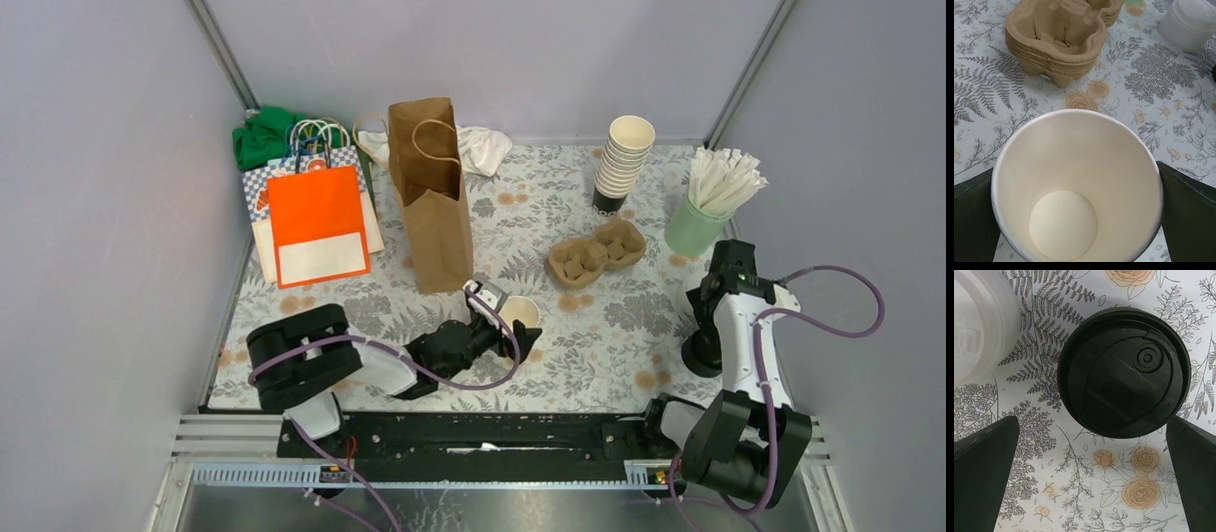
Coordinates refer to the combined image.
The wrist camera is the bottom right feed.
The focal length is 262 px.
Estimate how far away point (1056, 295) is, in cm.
20.4
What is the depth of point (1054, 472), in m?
0.26
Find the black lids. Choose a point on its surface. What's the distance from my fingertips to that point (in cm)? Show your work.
Where the fingertips would meet: pixel (1091, 422), depth ≈ 14.9 cm
Black lids: pixel (1123, 372), depth ≈ 16.0 cm
Forward = object depth - fingertip depth = 16.0 - 14.9 = 1.1 cm
Right of the fingertips ≈ 1.9 cm
Down from the fingertips ≈ -2.9 cm
Straight-line distance = √(forward² + right² + down²) = √(1.1² + 1.9² + (-2.9)²) = 3.6 cm
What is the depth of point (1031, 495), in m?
0.27
